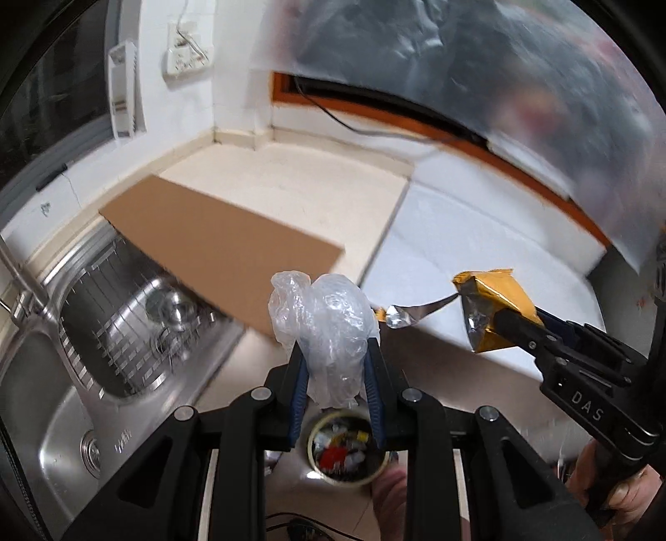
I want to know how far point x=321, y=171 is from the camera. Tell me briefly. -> The distance between the lens and point x=321, y=171 is 51.4 cm.
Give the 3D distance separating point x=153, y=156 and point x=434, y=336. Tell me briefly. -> The segment joining point x=153, y=156 and point x=434, y=336 has a length of 67.9 cm.
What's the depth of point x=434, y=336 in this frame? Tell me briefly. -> Point x=434, y=336 appears at a camera distance of 29.3 cm.
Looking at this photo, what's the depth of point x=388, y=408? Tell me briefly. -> The distance between the lens and point x=388, y=408 is 7.2 cm.
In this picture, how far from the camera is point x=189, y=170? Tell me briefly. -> The distance from the camera to point x=189, y=170 is 47.9 cm.
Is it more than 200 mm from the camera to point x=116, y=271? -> yes
